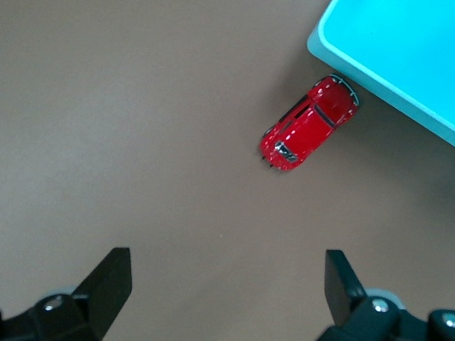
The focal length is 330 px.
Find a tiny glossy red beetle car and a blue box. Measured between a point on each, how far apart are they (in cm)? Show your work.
Tiny glossy red beetle car: pixel (330, 104), depth ≈ 31.9 cm
Blue box: pixel (421, 24), depth ≈ 33.5 cm
Difference in the image plane ≈ 12.8 cm
Depth difference = 33.5 - 31.9 = 1.6 cm
Straight-line distance = √(difference in the image plane² + depth difference²) = √(12.8² + 1.6²) = 12.9 cm
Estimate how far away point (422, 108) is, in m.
0.25
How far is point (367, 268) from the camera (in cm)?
37.5
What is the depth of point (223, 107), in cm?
34.0
